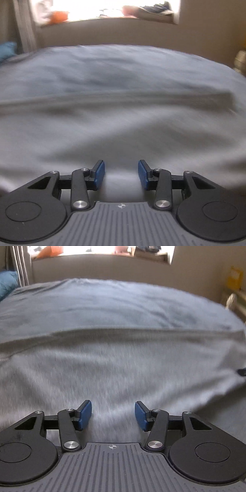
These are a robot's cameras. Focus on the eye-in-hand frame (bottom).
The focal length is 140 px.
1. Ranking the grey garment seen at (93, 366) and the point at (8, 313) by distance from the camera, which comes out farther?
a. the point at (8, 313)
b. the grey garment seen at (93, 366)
a
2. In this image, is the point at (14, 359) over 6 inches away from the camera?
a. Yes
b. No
a
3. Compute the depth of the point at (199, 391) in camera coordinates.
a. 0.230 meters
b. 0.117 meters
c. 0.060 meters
a
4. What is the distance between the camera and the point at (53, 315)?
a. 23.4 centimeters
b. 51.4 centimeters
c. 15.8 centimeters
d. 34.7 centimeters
d
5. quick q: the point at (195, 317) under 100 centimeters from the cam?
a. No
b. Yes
b
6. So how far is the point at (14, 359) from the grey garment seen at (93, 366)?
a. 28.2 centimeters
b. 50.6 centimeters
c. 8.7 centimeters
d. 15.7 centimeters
d
